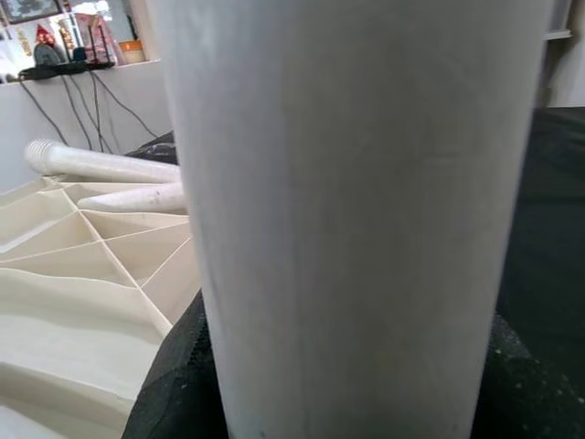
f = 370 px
Q1. Please report the distance between the lens and the leg near x=366, y=182. [millimetres] Leave out the unit.
A1. 50

Q2. What is the distance between the leg near x=366, y=182 and point x=255, y=64, measured point to point? [millimetres] Leave out the unit.
A2. 21

Q3. I want to know how far point x=428, y=270 is from the camera. [millimetres] Leave out the unit.
A3. 55

